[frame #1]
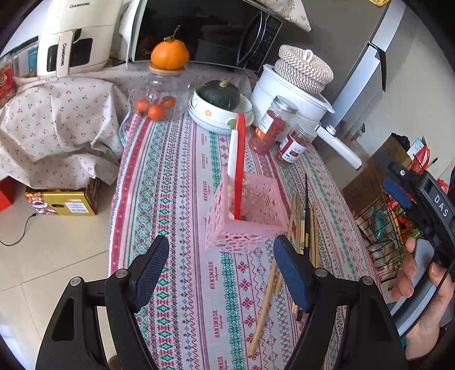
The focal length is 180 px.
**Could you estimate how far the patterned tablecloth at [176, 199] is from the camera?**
About 10.9 inches.

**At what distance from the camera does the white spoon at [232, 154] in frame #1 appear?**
About 7.7 inches.

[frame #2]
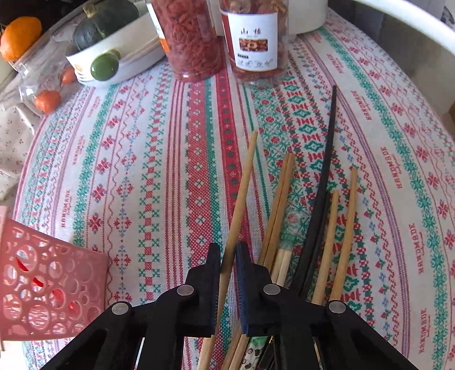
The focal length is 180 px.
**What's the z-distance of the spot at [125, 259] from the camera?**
About 5.6 inches.

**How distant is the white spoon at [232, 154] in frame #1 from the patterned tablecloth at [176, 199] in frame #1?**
About 5.1 inches.

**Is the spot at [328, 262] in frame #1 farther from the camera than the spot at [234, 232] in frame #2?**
Yes.

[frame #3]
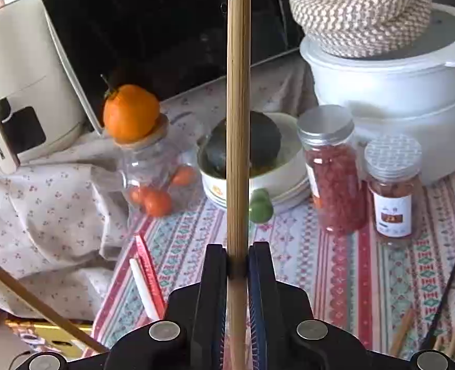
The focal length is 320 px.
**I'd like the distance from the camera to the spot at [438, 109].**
About 14.7 inches.

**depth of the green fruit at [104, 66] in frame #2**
About 6.0 inches.

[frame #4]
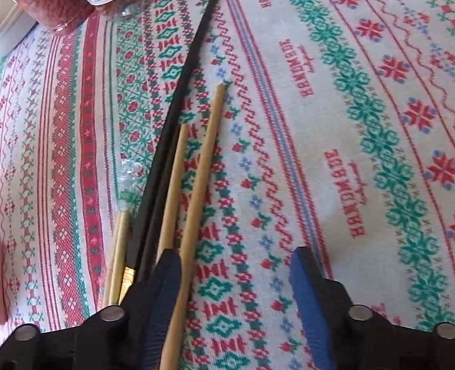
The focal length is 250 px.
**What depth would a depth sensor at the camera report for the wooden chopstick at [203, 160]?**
About 5.8 inches.

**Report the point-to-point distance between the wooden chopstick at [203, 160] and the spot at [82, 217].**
About 3.4 inches.

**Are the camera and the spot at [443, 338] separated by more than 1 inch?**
Yes.

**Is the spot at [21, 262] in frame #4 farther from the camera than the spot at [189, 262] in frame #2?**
Yes.

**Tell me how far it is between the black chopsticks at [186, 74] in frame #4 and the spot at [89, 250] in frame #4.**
About 4.6 inches.

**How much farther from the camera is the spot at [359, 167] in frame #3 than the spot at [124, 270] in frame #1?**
13.5 inches.

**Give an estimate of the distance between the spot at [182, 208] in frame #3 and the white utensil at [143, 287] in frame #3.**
About 10.7 inches.

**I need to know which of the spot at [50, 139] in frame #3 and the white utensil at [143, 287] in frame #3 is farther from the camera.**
The spot at [50, 139] in frame #3.

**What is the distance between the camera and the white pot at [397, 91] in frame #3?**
About 14.4 inches.

